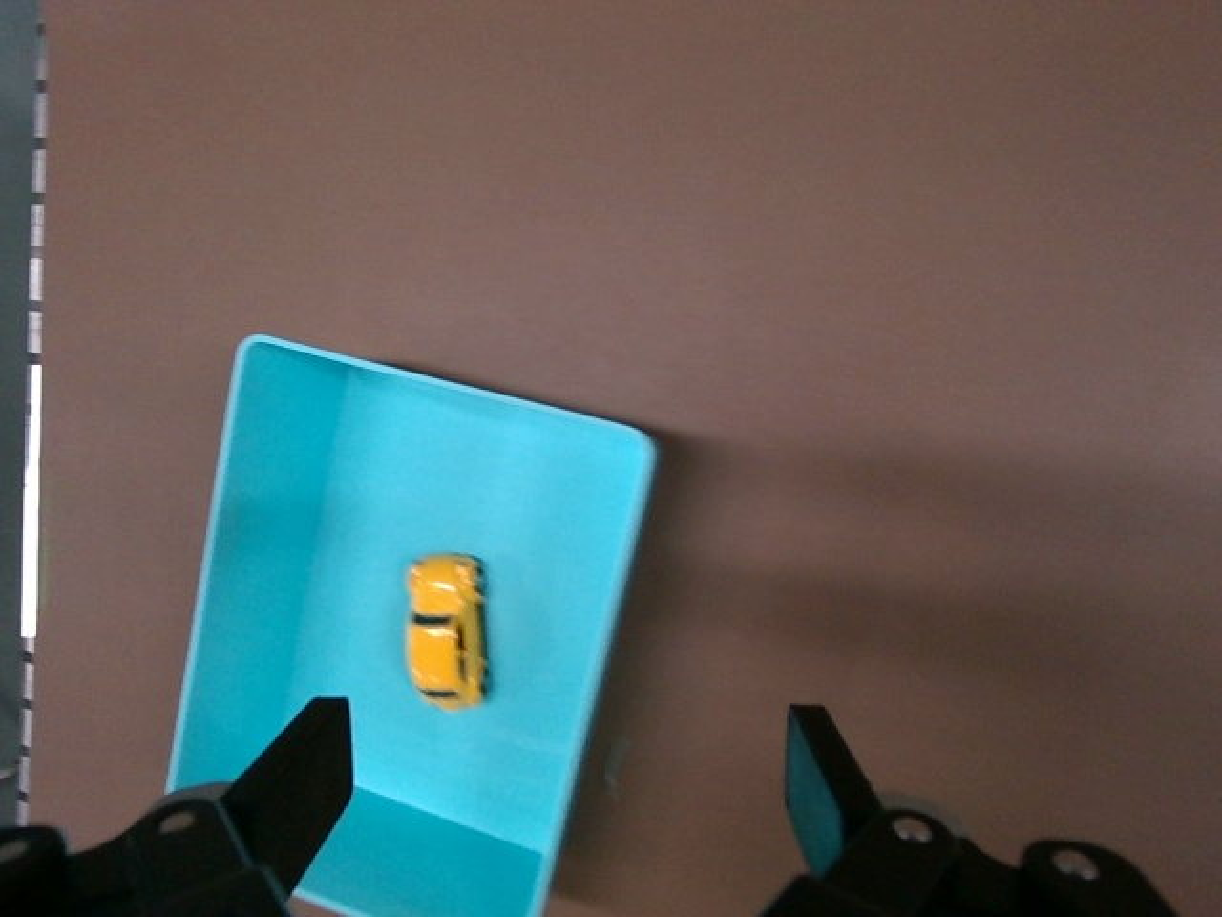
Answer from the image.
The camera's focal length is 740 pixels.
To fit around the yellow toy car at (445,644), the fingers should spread 4.8 centimeters.
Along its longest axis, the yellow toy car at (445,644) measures 10.3 centimeters.
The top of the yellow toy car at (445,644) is 3.3 centimeters above the tabletop.
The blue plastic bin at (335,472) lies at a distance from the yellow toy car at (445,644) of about 14.4 centimeters.
